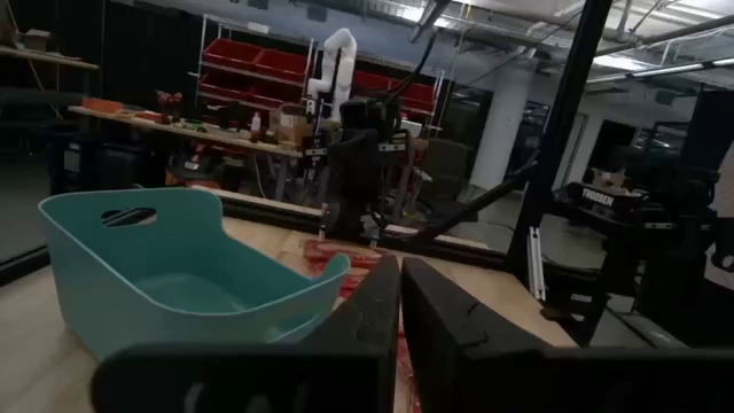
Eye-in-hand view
Report the depth value at pixel (544,65). -> 4.75 m
Pixel (315,227) and pixel (25,309): which of them is farther from the lens? -> pixel (315,227)
Length of the straight line joining pixel (25,309) and pixel (544,65)? -> 5.45 m
What's the camera-distance offset of pixel (273,18) beyond pixel (219,76)? -> 0.80 m
How far apart, point to point, are pixel (533,267) and pixel (273,18)? -> 4.69 m
Where along the depth axis is pixel (533,267), counting from the camera? -> 0.73 m
What distance separates pixel (671,75) from the camera? -> 4.41 m
